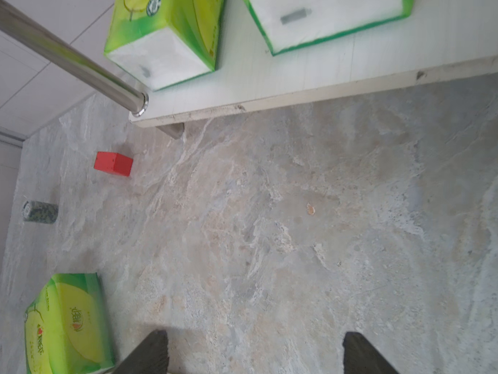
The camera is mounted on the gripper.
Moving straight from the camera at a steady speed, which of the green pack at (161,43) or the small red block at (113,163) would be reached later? the small red block
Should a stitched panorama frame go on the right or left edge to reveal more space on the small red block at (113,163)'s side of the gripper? left
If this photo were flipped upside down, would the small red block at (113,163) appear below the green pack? no
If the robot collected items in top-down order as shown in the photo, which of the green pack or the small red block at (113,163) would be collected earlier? the green pack
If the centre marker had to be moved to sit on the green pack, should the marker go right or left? left
